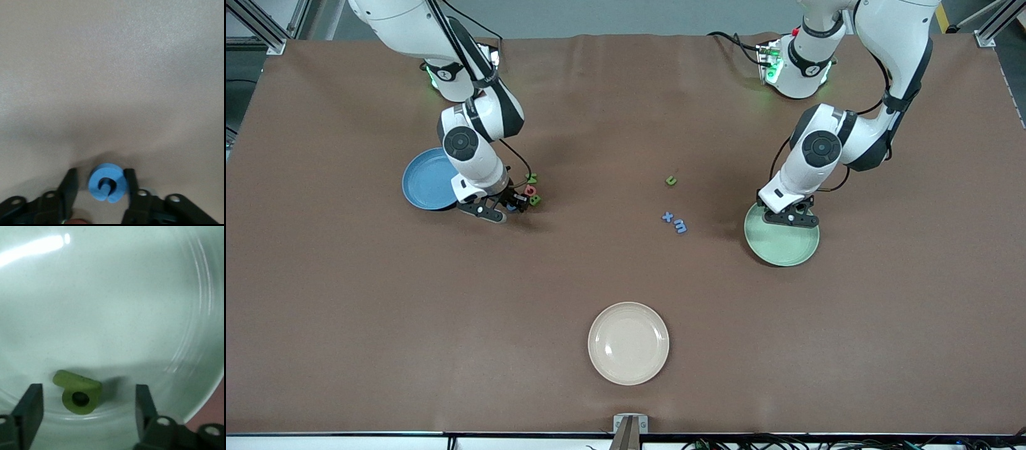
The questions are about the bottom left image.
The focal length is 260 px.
[request] With depth held fixed, what translation aligns the gripper with the green plate located at (211, 278)? Tell me briefly.
[reply] 69 mm to the right and 80 mm up.
